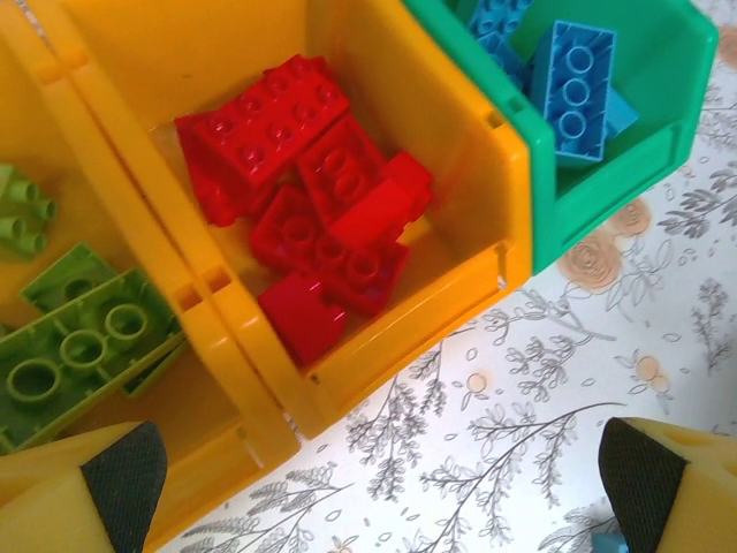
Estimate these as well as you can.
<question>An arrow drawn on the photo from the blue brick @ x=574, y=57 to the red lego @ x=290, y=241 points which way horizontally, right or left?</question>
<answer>Left</answer>
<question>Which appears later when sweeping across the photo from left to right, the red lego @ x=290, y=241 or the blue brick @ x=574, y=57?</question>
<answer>The blue brick</answer>
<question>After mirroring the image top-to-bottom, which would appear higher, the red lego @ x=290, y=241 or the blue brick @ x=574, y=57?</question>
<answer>The red lego</answer>
